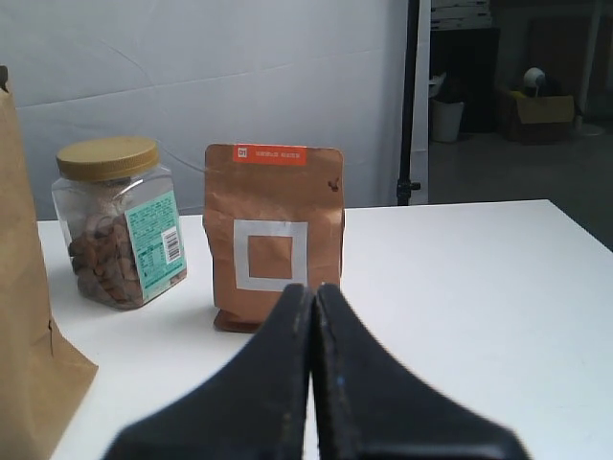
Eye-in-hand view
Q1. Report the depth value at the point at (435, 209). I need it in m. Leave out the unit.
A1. 0.721

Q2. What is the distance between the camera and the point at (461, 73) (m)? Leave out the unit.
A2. 3.650

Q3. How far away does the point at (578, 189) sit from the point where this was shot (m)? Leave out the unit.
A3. 2.838

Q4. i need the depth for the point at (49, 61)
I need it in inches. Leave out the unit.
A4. 35.6

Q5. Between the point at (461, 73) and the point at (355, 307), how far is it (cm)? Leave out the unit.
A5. 354.1

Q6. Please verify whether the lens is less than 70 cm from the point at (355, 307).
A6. yes

